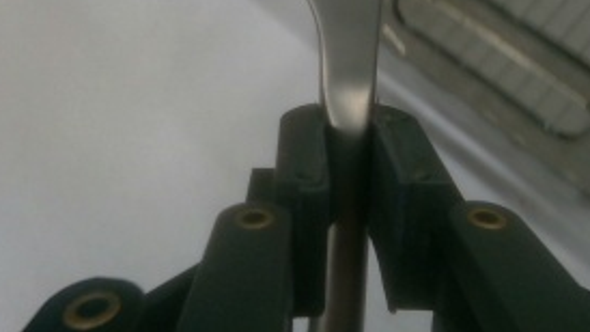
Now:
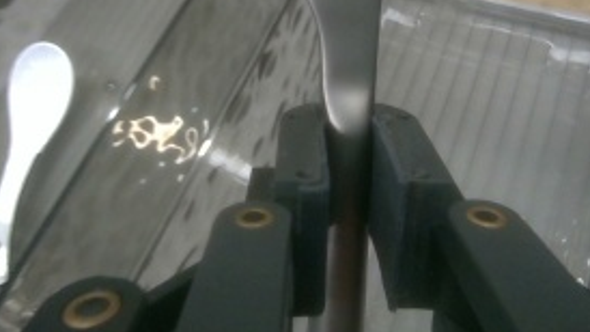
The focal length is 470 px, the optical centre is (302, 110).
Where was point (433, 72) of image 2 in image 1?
out of view
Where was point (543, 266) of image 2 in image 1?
on the gripper
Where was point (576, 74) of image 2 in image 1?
out of view
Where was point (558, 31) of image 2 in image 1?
out of view
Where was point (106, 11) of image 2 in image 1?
out of view
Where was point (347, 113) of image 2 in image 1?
moved
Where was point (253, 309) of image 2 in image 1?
on the gripper
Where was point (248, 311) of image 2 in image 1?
on the gripper
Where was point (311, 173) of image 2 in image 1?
on the gripper
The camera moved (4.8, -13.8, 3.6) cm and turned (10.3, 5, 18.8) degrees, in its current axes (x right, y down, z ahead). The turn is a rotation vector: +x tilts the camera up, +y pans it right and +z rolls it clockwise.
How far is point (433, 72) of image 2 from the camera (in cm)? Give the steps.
Same point in image 1: out of view, so can't triangulate
Depth by eye ≈ 25.6 cm
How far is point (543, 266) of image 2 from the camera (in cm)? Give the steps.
Same point in image 1: it moves with the camera, so can't triangulate
Depth by eye ≈ 5.8 cm
